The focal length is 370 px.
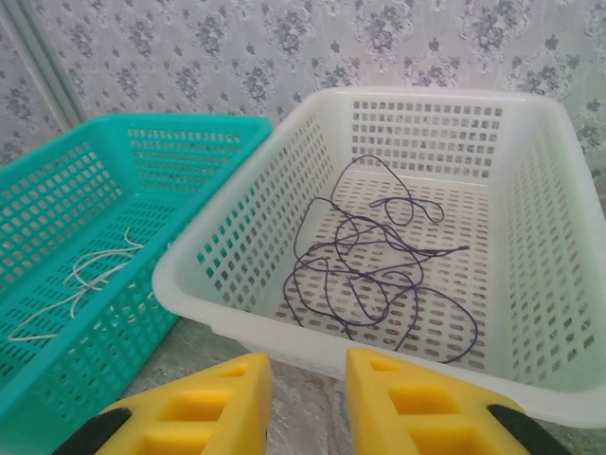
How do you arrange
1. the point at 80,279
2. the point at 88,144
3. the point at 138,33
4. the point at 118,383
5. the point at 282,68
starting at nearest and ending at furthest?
the point at 118,383 < the point at 80,279 < the point at 88,144 < the point at 282,68 < the point at 138,33

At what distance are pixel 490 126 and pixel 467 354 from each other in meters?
0.253

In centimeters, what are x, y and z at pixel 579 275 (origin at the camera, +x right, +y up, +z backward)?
(16.0, -2.8, -21.3)

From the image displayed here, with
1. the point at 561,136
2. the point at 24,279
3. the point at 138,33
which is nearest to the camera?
the point at 561,136

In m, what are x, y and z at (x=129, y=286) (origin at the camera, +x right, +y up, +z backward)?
(-0.114, -0.038, -0.240)

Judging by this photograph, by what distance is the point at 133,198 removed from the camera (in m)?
0.495

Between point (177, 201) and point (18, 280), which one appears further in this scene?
point (177, 201)

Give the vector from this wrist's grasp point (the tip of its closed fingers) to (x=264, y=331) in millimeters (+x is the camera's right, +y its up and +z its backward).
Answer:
(-22, -19, -101)

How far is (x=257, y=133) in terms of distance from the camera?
1.258 feet

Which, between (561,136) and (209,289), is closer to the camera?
(209,289)

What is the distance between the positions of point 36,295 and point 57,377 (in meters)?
0.218

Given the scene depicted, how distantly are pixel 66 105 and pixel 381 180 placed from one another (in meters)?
0.563

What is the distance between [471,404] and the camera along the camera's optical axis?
64 millimetres

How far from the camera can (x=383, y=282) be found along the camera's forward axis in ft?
1.086

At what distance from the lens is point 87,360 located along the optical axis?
0.224 meters

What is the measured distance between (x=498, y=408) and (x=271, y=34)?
497 mm

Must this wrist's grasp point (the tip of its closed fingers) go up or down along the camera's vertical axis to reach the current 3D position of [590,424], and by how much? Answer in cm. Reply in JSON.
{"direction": "down", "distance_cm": 4.3}

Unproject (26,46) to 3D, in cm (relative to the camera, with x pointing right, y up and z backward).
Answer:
(-43.5, 28.4, -57.4)

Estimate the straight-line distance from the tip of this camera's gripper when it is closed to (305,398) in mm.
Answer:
198

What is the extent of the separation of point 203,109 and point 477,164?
0.403m

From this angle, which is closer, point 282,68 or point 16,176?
point 16,176

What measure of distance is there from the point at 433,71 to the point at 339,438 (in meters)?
0.397

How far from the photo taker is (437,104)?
0.412 m

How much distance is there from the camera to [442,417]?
60 millimetres

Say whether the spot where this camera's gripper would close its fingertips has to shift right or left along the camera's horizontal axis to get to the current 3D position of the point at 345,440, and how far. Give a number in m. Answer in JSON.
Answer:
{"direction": "right", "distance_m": 0.026}

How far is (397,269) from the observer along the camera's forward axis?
346 mm

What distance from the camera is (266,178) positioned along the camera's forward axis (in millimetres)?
341
